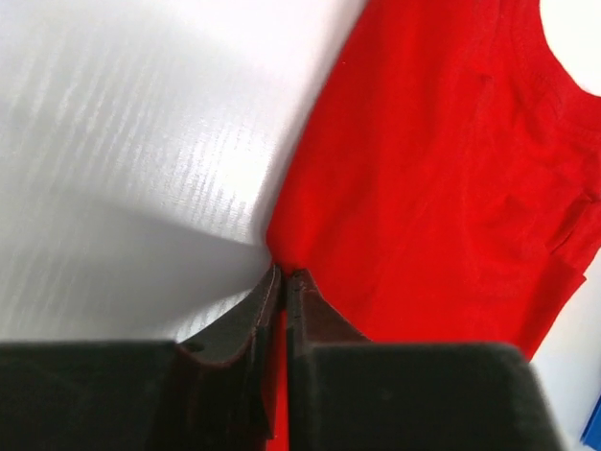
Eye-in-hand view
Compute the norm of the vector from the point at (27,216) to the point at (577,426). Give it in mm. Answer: 616 mm
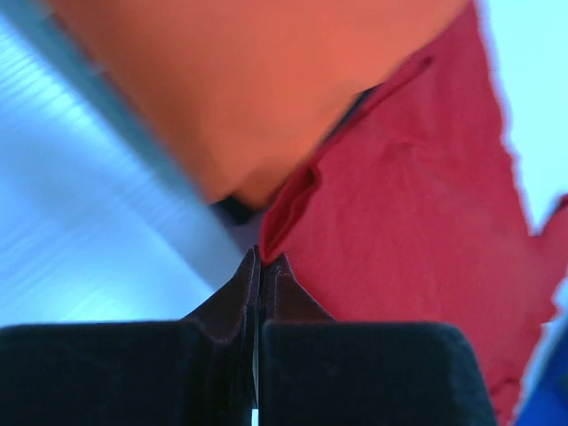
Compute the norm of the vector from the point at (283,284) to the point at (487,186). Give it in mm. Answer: 292 mm
